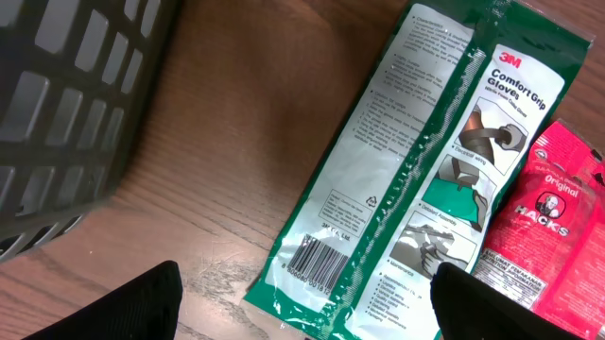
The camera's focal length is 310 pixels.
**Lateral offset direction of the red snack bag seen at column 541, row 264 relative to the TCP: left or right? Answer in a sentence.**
Aligning the TCP with the red snack bag seen at column 541, row 264 requires a shift to the right.

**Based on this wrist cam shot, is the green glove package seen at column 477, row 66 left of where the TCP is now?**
nope

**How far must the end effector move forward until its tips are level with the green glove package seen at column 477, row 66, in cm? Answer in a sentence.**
The remaining forward travel before the fingers are even with the green glove package seen at column 477, row 66 is 16.6 cm.

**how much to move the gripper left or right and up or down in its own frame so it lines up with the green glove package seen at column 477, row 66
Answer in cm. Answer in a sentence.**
The sideways and vertical offset from the gripper's axis to the green glove package seen at column 477, row 66 is 12.9 cm right and 4.2 cm up.

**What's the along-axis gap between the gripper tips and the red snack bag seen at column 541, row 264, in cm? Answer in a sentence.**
To be level with the red snack bag seen at column 541, row 264, the gripper must still advance 8.9 cm.

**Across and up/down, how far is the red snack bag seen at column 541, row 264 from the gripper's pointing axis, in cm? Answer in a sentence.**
To line the gripper up with the red snack bag seen at column 541, row 264 in its own frame, it should move 16.4 cm right and 7.8 cm down.

